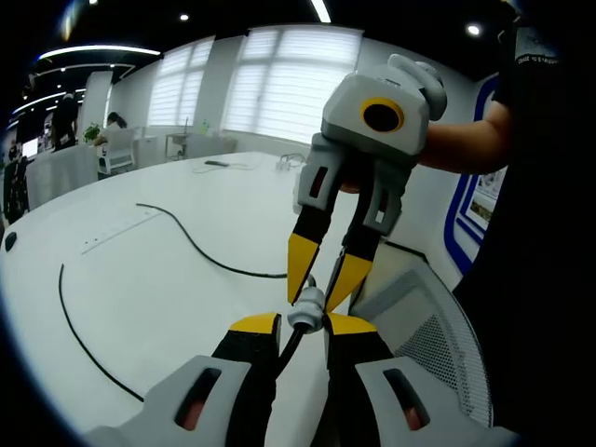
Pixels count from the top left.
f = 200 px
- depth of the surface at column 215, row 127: 265.9 cm.
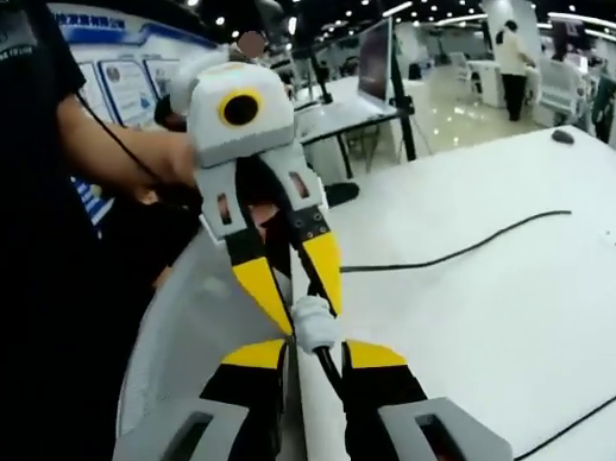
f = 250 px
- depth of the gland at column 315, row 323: 11.5 cm.
